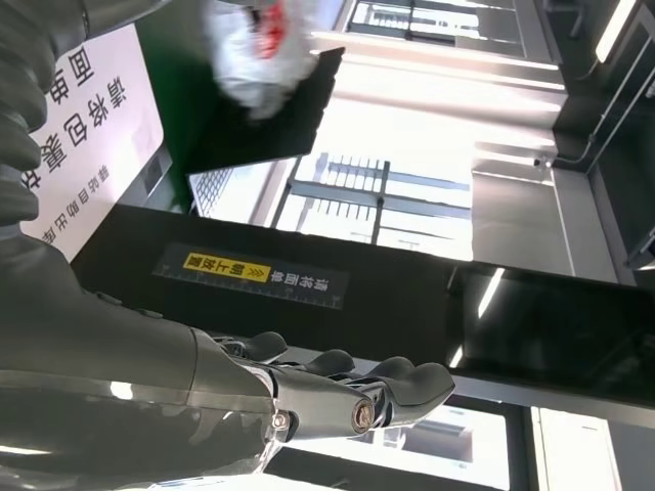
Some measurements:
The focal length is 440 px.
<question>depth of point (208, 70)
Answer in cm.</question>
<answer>~78.2 cm</answer>
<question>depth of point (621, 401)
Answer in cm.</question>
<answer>~39.7 cm</answer>
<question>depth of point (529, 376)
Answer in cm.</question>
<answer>~40.9 cm</answer>
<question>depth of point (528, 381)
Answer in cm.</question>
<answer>~40.7 cm</answer>
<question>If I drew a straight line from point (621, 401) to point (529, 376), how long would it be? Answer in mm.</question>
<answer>~84 mm</answer>
